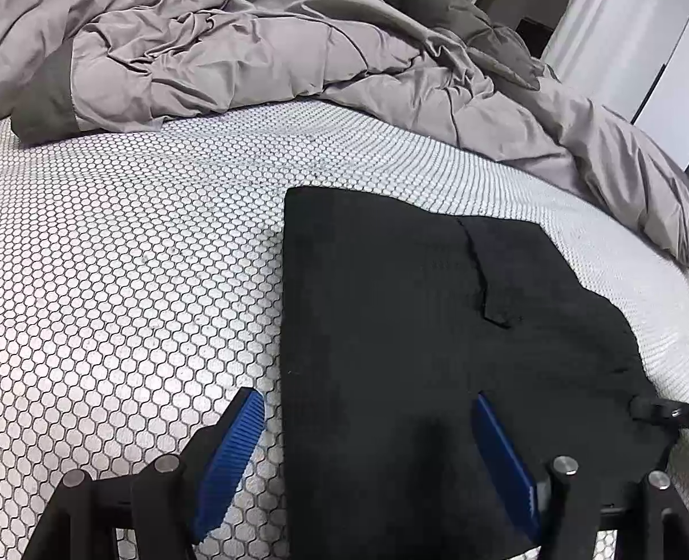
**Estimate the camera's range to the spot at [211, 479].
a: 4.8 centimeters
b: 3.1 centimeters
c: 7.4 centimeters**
c

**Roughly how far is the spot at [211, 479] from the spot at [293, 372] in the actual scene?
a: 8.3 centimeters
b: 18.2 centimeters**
a

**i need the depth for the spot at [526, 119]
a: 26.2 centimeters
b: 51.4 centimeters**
b

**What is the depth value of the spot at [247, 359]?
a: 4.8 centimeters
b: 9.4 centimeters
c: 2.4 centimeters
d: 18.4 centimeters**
d

